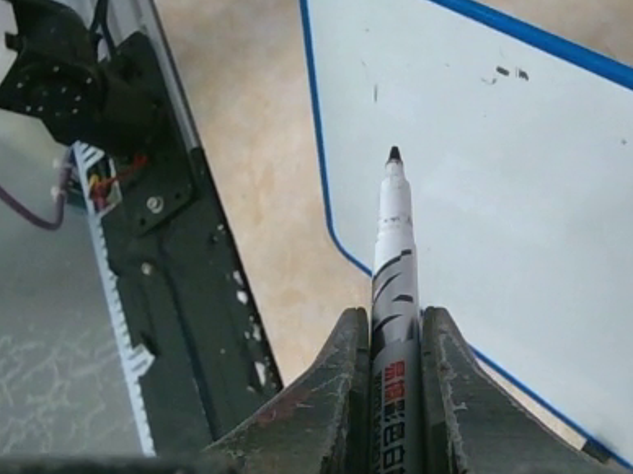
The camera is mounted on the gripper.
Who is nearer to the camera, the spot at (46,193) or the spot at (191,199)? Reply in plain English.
Measured from the camera, the closer of the spot at (46,193) and the spot at (191,199) is the spot at (191,199).
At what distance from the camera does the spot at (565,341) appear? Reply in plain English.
The range from the camera to the spot at (565,341) is 32.8 centimetres.
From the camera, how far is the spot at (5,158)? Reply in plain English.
The range from the camera to the spot at (5,158) is 76.1 centimetres.
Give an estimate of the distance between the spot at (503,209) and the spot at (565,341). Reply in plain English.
From the spot at (503,209) to the spot at (565,341) it is 7.3 centimetres.
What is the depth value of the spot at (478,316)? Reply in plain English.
The spot at (478,316) sits 37.9 centimetres from the camera.
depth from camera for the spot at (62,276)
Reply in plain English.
The spot at (62,276) appears at a camera distance of 66.3 centimetres.
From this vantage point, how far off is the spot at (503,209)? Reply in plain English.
The spot at (503,209) sits 31.4 centimetres from the camera.
